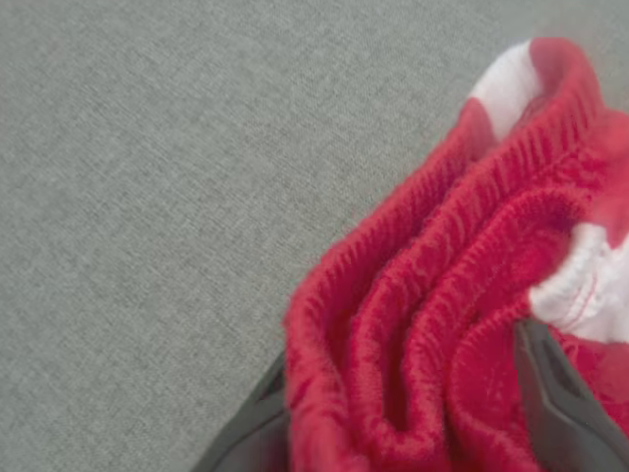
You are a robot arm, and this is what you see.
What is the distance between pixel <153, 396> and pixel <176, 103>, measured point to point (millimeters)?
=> 98
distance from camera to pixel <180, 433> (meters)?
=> 0.133
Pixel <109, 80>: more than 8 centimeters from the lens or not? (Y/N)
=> Y
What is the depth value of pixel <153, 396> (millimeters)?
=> 139
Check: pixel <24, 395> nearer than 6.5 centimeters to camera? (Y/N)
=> N
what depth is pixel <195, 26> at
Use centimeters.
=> 19.0
